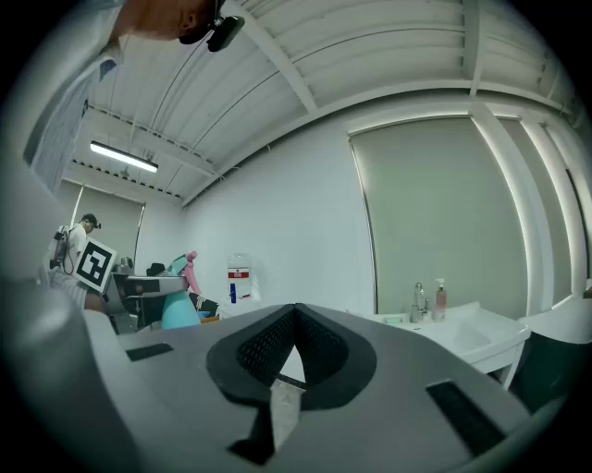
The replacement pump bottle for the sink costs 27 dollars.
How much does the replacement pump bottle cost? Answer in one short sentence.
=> The replacement pump bottle costs 27 dollars.
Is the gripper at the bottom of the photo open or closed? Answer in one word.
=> Closed
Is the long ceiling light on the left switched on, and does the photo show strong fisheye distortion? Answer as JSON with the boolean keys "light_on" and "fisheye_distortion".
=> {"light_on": true, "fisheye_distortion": true}
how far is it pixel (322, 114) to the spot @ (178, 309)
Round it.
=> About 184 cm
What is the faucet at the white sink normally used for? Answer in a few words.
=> Running water for washing
